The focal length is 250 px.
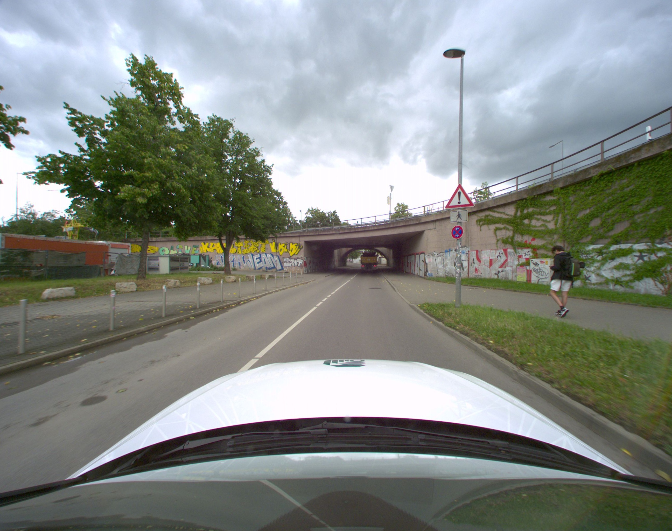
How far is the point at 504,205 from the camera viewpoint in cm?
1669

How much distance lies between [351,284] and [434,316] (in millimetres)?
12880

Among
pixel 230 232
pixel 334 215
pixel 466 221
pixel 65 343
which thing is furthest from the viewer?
pixel 334 215

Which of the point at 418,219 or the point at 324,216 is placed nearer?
the point at 418,219

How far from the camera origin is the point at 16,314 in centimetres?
750

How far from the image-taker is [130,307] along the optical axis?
897 cm

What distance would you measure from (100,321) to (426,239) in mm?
22139

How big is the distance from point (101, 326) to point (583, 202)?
756 inches

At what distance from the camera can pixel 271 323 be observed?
6.82 m

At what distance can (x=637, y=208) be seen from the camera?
10124 mm

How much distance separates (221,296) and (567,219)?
17.8 meters

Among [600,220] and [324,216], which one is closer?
[600,220]

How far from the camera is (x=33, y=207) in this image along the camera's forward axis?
37.1m

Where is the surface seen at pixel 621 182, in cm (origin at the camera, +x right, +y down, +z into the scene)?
(1198, -344, 1074)

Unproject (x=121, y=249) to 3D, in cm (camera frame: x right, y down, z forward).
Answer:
(-2079, -134, 2388)

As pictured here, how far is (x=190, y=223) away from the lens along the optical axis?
50.8ft

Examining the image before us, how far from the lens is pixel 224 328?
20.8 feet

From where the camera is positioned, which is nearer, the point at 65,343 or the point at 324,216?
the point at 65,343

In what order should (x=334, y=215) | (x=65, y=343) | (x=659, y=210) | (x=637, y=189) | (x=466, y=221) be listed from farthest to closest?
(x=334, y=215), (x=466, y=221), (x=637, y=189), (x=659, y=210), (x=65, y=343)

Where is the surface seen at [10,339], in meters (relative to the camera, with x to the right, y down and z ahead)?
(-6.81, 1.53, 5.19)

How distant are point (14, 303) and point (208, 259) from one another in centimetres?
3067

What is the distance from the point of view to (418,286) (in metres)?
15.7

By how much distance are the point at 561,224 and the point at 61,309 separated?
21681mm
